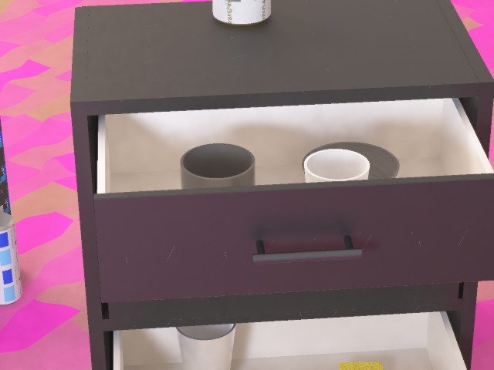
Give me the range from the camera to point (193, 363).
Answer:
1.81 m.
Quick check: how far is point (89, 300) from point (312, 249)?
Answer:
0.36 m.
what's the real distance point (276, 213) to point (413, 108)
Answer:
0.34 m.
